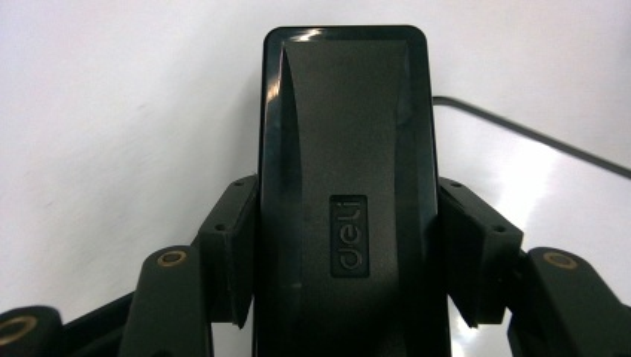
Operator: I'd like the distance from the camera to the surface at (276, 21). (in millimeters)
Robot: The surface at (276, 21) sits about 138 mm away.
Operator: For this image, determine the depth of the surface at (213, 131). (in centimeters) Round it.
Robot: Roughly 13 cm from the viewpoint.
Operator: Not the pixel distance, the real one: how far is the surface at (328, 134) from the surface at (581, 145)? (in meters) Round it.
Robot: approx 0.10 m
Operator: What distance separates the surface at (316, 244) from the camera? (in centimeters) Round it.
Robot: It's roughly 8 cm from the lens.
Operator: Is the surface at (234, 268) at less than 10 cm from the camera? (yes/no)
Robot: Yes.
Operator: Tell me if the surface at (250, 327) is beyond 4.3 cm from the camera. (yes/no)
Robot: Yes.
